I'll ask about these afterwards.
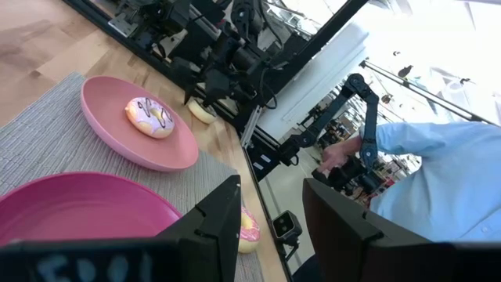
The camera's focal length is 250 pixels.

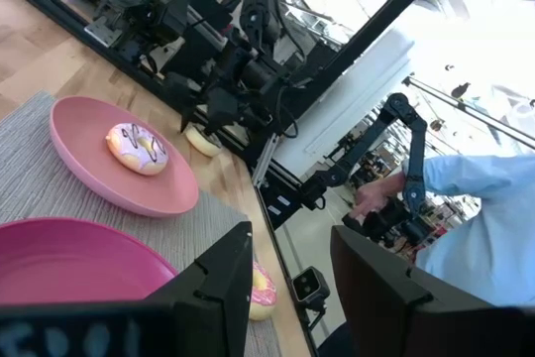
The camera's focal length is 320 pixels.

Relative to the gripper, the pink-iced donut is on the left.
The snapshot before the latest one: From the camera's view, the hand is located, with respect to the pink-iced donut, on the right.
